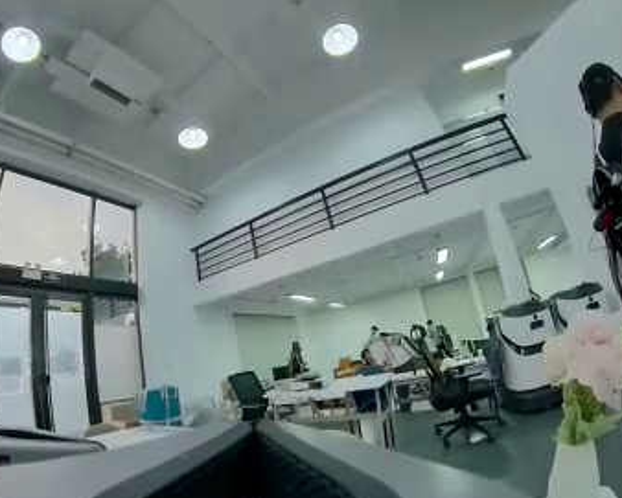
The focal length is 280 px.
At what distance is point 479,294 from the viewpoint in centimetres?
637.6

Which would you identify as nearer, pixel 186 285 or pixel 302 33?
pixel 302 33

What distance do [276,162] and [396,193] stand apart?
7.447ft

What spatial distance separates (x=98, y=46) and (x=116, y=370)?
4.72 m

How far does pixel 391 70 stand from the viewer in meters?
4.29

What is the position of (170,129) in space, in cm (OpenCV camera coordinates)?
(-263.7, -241.7, 483.4)

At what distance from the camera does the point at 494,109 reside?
206.13 inches

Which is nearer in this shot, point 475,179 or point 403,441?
point 403,441

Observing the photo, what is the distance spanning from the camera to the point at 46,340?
2.58m

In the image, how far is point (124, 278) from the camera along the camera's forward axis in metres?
4.17

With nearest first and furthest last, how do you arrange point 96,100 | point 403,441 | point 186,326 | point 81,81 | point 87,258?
point 403,441 → point 81,81 → point 96,100 → point 87,258 → point 186,326

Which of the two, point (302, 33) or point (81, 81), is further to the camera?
point (302, 33)

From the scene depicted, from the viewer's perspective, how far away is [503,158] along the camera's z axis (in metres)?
3.55

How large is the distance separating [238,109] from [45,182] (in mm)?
3673

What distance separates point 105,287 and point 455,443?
16.435ft

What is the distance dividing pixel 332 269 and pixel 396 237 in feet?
4.00

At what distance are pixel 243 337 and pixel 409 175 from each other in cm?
456.0

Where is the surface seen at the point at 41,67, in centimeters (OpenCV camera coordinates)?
(-368.3, -286.2, 256.0)

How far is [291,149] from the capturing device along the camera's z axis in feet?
16.52

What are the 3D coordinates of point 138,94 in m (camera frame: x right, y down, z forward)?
(-2.372, -2.343, 3.349)

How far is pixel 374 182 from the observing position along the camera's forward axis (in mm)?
4243

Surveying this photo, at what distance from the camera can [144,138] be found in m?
4.86

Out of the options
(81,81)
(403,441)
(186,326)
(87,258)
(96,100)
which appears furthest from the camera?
(186,326)
